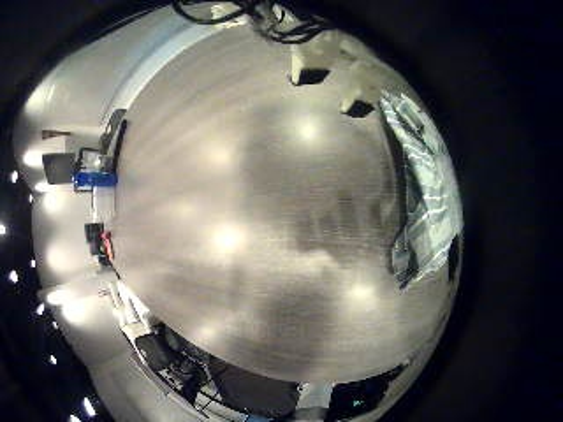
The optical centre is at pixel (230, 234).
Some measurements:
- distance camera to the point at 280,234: 16 centimetres.
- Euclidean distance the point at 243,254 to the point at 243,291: 6 centimetres.
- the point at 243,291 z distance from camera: 19 centimetres.
